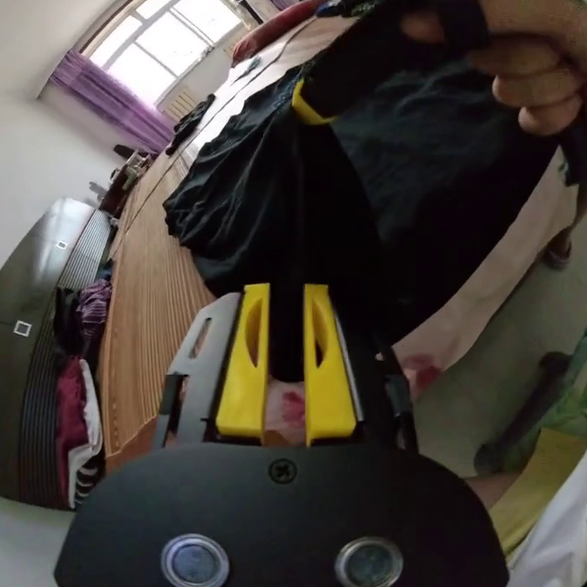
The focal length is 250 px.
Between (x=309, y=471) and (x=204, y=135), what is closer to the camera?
(x=309, y=471)

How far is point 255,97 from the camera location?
596 millimetres

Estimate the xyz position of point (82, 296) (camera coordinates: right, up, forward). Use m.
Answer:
(-0.803, -0.018, 0.723)

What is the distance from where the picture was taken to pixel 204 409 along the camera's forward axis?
6.5 cm

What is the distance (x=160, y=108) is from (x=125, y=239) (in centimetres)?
370.5

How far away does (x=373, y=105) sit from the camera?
0.273 meters

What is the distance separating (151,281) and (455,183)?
0.592m

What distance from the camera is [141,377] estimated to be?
1.245ft

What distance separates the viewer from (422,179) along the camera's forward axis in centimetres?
19.6

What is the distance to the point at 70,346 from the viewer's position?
68.4cm

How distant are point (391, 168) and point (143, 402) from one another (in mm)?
492

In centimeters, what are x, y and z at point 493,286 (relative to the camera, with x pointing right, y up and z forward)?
(20.5, 0.5, 20.4)

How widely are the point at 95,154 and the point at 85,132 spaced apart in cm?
71.9

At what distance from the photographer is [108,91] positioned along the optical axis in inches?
88.78

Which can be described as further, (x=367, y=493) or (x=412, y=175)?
(x=412, y=175)

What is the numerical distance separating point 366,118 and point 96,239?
6.649 ft

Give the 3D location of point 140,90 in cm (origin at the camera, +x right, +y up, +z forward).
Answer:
(-240.8, 324.5, 260.4)

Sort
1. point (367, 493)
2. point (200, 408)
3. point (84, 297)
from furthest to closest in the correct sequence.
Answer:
point (84, 297)
point (200, 408)
point (367, 493)

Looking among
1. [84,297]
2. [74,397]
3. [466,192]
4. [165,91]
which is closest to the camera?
[466,192]

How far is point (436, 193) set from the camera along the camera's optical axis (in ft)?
0.606

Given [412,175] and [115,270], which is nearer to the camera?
[412,175]

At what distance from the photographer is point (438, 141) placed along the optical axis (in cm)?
19.7

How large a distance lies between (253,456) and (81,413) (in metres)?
0.659
